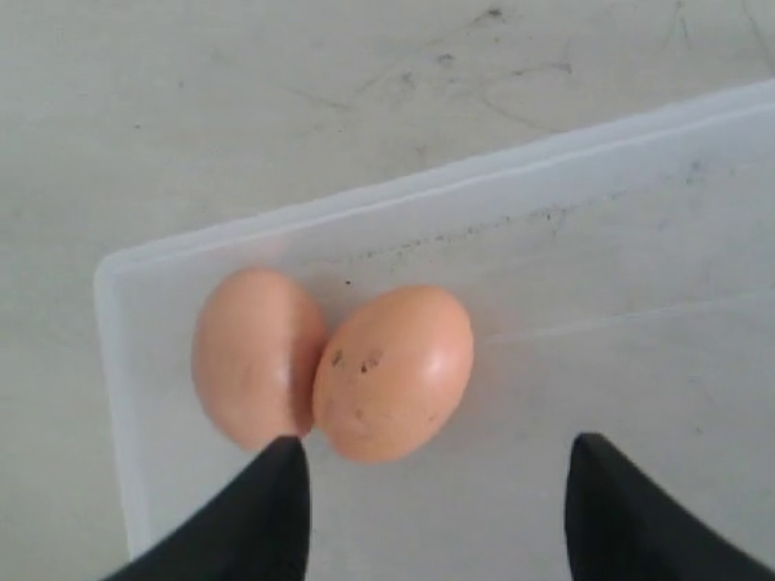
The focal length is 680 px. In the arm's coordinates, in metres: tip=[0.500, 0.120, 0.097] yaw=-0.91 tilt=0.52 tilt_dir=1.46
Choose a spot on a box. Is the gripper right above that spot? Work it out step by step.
Box: pixel (665, 271)
Where the gripper would land: (549, 404)
Gap right in the picture ≈ 0.033 m
Gap up in the picture ≈ 0.041 m
Picture right, in the arm's axes = (cos(yaw), sin(yaw)) = (cos(-0.91), sin(-0.91)) = (0.614, -0.790)
Picture up, in the arm's axes = (-sin(yaw), cos(yaw)) = (0.790, 0.614)
Move = gap right · picture right + gap up · picture up = 0.033 · (0.614, -0.790) + 0.041 · (0.790, 0.614) = (0.053, -0.001) m
Goal = tip + move = (0.500, 0.120) + (0.053, -0.001) = (0.553, 0.119) m
Length of the move = √(0.053² + (-0.001)²) = 0.053 m
Lined up (within 0.02 m)? 0.053 ≥ 0.02, so no
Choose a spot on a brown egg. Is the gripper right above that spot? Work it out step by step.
Brown egg: pixel (393, 372)
Where the gripper would land: (549, 404)
Gap right in the picture ≈ -0.032 m
Gap up in the picture ≈ 0.013 m
Picture right, in the arm's axes = (cos(yaw), sin(yaw)) = (cos(-0.91), sin(-0.91)) = (0.614, -0.790)
Picture up, in the arm's axes = (-sin(yaw), cos(yaw)) = (0.790, 0.614)
Move = gap right · picture right + gap up · picture up = -0.032 · (0.614, -0.790) + 0.013 · (0.790, 0.614) = (-0.009, 0.033) m
Goal = tip + move = (0.500, 0.120) + (-0.009, 0.033) = (0.491, 0.153) m
Length of the move = √((-0.009)² + 0.033²) = 0.034 m
Lined up (within 0.02 m)? 0.034 ≥ 0.02, so no
